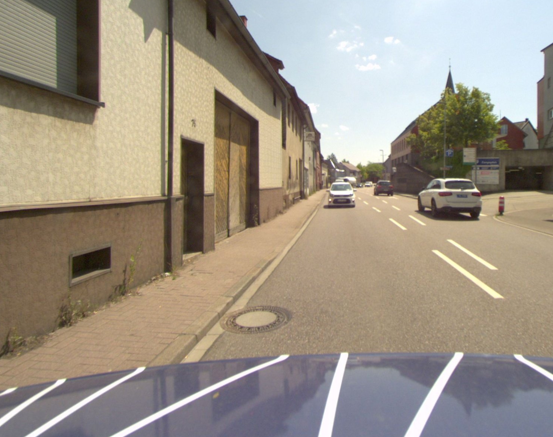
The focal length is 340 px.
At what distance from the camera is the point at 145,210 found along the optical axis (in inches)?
205

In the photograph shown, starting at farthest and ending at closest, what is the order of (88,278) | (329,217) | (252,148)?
(329,217)
(252,148)
(88,278)

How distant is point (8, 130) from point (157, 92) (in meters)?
2.39

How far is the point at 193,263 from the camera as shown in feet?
22.4

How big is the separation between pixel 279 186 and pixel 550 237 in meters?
10.1

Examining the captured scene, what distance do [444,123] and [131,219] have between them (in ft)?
103

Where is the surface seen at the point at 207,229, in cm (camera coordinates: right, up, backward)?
(-127, -20, -727)

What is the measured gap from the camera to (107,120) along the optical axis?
4369 mm

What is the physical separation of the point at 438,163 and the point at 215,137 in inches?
1323

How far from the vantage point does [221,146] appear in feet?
28.7

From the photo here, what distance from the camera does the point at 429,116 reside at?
136 feet

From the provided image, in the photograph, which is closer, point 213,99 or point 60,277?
point 60,277

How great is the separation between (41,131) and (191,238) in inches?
145

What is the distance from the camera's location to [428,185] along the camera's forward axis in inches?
1249

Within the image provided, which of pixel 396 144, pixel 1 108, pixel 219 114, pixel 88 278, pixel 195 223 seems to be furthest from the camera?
pixel 396 144

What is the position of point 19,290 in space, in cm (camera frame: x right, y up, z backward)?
(-208, -57, -343)

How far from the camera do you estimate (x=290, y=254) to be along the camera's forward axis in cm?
806

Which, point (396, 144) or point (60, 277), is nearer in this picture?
point (60, 277)

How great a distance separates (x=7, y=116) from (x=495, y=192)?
3161 cm

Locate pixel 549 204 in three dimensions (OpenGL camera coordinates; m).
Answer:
(16.07, 0.68, -17.23)

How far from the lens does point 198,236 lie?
275 inches

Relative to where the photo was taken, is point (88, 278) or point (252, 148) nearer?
point (88, 278)

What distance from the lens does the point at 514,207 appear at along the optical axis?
694 inches
